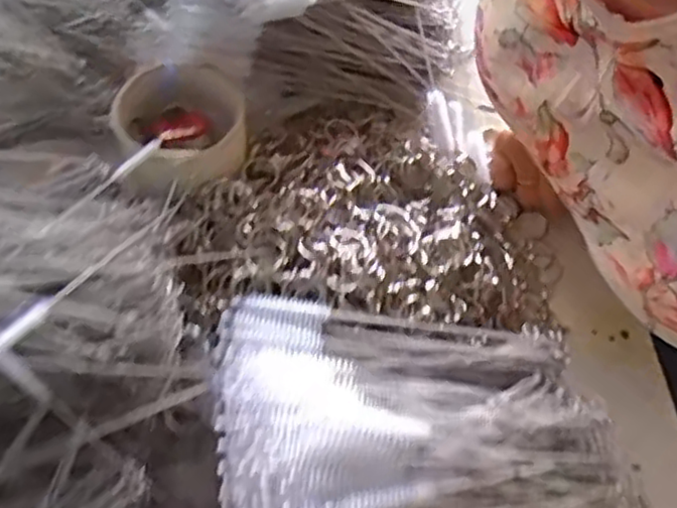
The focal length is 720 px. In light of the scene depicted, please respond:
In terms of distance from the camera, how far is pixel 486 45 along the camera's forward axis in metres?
0.33

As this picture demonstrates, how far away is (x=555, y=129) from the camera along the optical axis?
0.32m

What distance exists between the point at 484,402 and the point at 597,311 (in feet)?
0.49

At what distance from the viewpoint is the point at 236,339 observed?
39.6cm

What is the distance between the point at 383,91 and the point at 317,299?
221 millimetres

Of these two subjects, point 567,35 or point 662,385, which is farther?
point 662,385

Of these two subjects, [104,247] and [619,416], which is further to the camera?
[619,416]

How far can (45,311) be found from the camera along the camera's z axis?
332mm

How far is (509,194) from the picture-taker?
1.783 ft

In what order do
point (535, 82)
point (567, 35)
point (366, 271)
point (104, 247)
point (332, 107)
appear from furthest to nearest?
point (332, 107), point (366, 271), point (104, 247), point (535, 82), point (567, 35)

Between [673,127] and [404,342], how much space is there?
0.22 metres

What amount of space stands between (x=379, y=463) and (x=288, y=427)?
0.142 ft

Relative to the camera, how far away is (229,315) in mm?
414

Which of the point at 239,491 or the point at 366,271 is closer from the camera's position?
the point at 239,491

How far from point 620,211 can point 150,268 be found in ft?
0.79

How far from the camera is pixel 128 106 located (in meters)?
0.48

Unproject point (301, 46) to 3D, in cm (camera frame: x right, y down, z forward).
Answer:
(-2.7, -14.6, 53.1)

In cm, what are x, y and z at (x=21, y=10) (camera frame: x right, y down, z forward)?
(-24.0, -18.3, 56.1)

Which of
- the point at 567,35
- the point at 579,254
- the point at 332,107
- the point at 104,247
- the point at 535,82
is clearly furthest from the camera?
the point at 332,107

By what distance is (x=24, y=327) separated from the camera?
1.045 feet

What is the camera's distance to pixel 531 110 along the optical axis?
0.33 m

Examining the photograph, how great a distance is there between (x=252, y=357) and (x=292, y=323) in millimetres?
49

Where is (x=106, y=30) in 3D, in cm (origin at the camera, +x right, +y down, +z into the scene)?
(-17.4, -16.6, 55.5)
